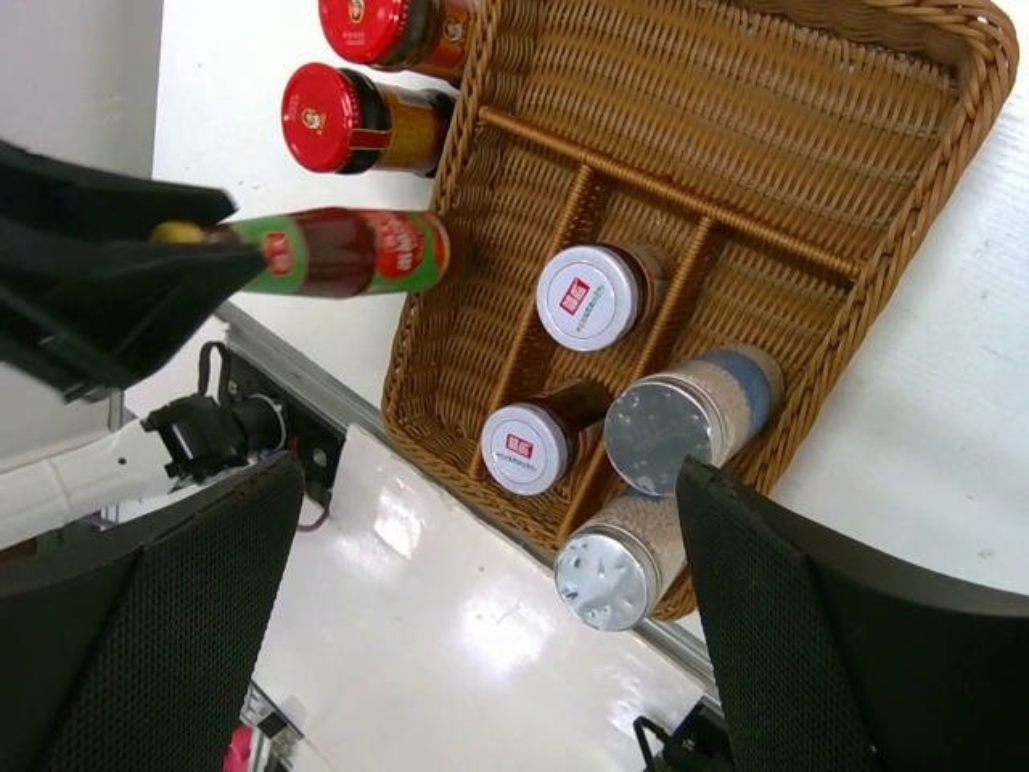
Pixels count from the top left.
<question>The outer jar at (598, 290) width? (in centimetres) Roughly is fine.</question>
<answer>8</answer>
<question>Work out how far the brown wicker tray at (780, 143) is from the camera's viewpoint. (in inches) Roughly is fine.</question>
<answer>15</answer>
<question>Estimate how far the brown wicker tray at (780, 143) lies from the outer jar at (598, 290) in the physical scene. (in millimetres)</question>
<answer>147</answer>
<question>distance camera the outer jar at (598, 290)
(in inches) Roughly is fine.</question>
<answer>14</answer>
